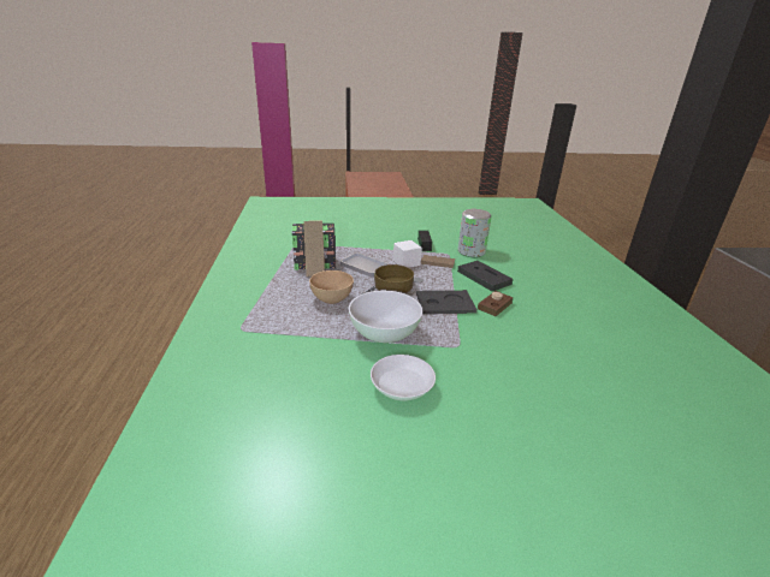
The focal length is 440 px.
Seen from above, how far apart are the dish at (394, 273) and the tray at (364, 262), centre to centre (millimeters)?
115
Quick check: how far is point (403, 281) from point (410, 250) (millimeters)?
134
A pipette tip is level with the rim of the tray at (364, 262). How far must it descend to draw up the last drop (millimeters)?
8
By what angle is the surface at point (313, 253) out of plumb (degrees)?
19
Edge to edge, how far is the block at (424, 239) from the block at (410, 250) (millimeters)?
58
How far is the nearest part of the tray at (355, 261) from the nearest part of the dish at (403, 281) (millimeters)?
14
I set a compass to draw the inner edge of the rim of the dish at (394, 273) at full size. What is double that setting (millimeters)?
84
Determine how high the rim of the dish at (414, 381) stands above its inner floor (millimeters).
18
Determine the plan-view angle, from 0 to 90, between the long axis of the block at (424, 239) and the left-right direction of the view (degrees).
88
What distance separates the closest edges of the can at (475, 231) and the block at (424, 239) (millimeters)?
70
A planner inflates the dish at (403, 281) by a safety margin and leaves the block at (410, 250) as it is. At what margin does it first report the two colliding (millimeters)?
41
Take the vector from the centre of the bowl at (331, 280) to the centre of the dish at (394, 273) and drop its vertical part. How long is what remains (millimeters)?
149
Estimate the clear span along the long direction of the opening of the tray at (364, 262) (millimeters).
100
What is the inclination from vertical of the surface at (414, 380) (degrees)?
89
